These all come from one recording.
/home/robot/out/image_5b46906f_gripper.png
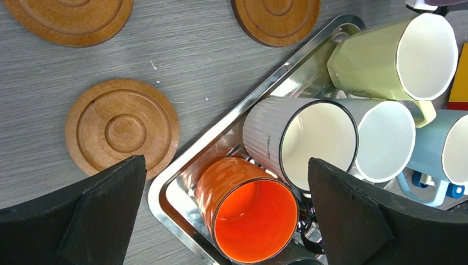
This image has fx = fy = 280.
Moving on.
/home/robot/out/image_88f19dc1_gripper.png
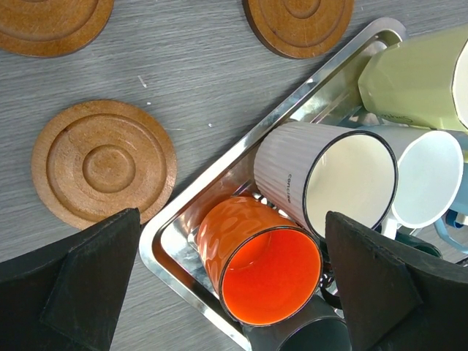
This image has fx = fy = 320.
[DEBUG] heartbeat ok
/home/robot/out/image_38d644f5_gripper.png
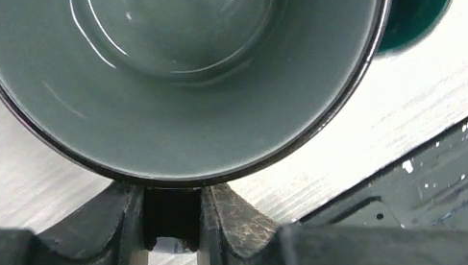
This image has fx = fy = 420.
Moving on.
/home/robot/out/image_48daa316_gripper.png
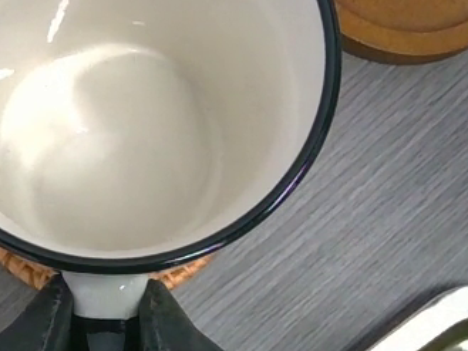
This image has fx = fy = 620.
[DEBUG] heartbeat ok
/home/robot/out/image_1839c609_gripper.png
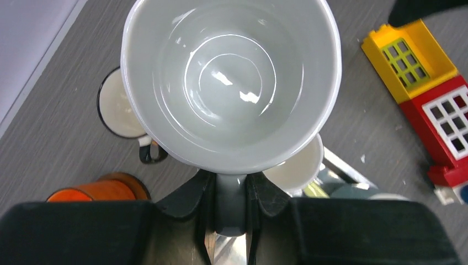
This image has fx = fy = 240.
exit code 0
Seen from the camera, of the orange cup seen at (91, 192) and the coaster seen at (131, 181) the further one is the coaster.
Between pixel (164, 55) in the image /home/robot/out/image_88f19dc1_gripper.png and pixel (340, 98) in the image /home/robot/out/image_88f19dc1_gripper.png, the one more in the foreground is pixel (164, 55) in the image /home/robot/out/image_88f19dc1_gripper.png.
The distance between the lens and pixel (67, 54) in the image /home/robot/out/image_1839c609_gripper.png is 402 mm.
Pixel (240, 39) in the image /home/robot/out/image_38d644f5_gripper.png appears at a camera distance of 151 mm.
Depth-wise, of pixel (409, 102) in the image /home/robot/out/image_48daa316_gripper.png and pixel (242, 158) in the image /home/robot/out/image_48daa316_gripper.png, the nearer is pixel (242, 158) in the image /home/robot/out/image_48daa316_gripper.png.
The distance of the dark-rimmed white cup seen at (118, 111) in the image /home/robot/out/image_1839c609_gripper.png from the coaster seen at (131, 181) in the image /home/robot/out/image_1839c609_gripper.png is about 136 mm.
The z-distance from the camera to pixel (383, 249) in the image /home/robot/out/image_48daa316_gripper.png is 247 mm.
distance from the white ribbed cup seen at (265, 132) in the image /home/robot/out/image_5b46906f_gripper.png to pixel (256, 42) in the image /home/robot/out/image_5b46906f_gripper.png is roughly 117 mm
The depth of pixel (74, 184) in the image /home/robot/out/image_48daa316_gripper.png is 146 mm.
